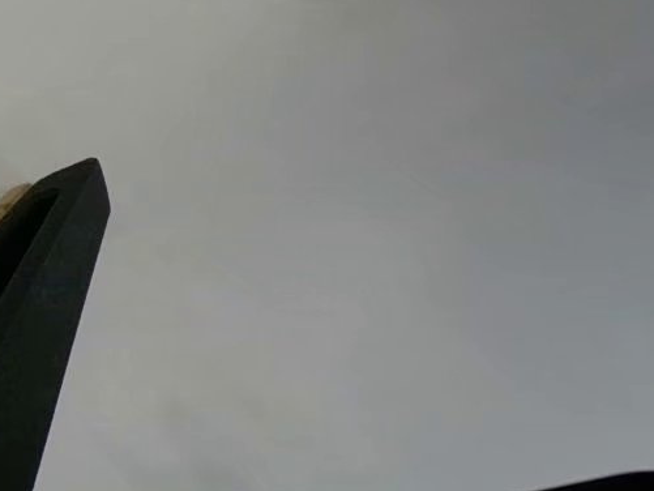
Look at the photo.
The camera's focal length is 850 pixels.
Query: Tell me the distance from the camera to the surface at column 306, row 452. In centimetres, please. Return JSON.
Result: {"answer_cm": 36.6}
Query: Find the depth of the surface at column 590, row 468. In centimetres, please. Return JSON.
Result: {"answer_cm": 32.1}
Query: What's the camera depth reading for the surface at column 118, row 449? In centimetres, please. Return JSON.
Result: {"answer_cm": 40.8}
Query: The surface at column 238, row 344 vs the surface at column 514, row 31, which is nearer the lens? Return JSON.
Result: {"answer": "surface at column 514, row 31"}
